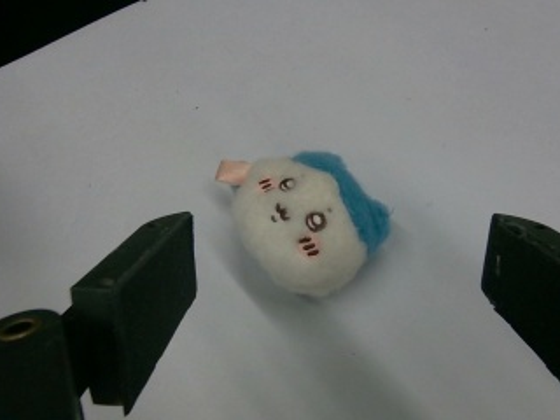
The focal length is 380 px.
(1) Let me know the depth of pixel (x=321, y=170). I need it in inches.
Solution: About 6 inches.
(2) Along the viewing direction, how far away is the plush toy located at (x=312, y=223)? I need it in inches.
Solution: Close to 6 inches.
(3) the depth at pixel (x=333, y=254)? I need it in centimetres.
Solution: The camera is 14 centimetres from pixel (x=333, y=254).
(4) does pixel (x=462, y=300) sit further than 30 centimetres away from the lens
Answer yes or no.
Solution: no
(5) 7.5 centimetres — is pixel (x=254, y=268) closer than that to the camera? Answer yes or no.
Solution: no
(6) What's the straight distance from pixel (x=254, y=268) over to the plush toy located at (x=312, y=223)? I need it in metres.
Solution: ~0.04 metres
